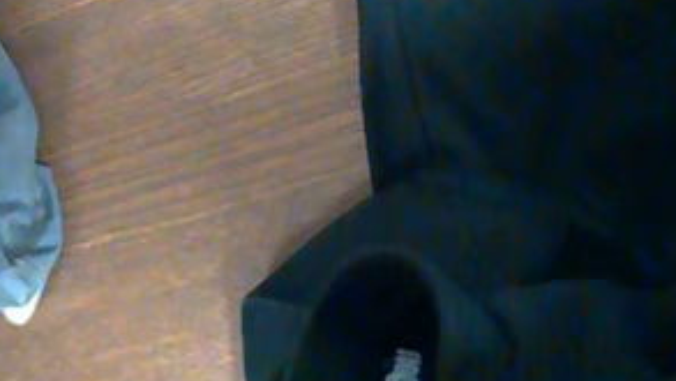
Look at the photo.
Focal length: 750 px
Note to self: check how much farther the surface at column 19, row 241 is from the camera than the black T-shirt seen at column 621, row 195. 5.8 cm
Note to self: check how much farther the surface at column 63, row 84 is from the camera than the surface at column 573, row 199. 7.2 cm
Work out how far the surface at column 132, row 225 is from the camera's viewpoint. 32.7 cm
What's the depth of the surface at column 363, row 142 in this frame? 29.8 cm
